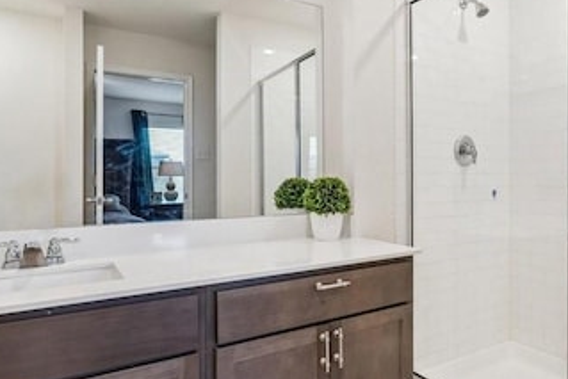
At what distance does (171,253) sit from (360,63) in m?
1.30

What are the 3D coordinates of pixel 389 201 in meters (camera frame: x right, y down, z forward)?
(0.57, 0.07, 2.25)

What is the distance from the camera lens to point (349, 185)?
216 centimetres

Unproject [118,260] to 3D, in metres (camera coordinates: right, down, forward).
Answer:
(-0.58, 0.26, 1.64)

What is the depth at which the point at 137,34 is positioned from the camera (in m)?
1.90

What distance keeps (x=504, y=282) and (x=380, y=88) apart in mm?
1465

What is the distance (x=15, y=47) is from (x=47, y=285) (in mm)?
855

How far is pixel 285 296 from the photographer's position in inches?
55.7

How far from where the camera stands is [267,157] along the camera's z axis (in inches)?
84.8

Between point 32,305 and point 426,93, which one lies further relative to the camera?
point 426,93

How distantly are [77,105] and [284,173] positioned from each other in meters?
0.92

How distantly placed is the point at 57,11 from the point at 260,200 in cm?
108

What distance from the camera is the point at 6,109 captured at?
5.45 ft

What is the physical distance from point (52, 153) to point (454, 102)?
2.03 metres

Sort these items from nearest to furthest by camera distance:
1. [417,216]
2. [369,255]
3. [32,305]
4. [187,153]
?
[32,305] < [369,255] < [187,153] < [417,216]

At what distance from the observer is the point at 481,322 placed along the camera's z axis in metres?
2.50

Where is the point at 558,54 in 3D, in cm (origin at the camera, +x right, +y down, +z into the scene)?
(154, -75, 229)

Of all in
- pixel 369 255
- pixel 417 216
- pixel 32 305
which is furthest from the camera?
pixel 417 216

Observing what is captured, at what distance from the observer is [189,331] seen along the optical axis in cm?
127

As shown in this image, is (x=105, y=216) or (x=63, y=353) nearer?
(x=63, y=353)

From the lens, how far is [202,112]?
2001 millimetres

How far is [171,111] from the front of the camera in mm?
1952
